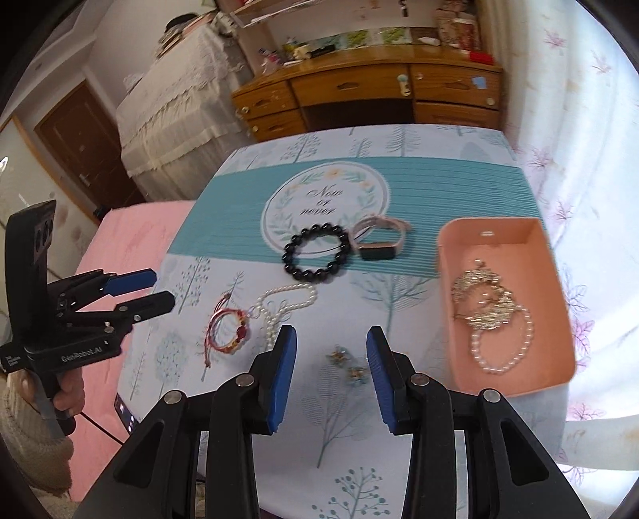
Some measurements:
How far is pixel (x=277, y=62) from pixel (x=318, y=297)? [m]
about 1.639 meters
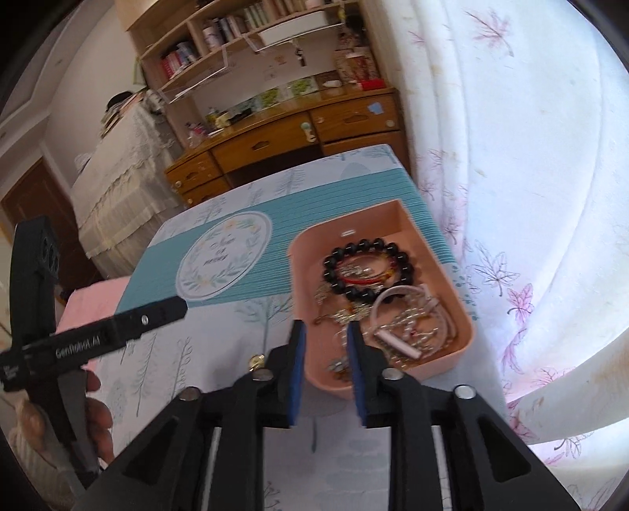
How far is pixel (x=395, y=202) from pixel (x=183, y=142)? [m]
about 1.703 meters
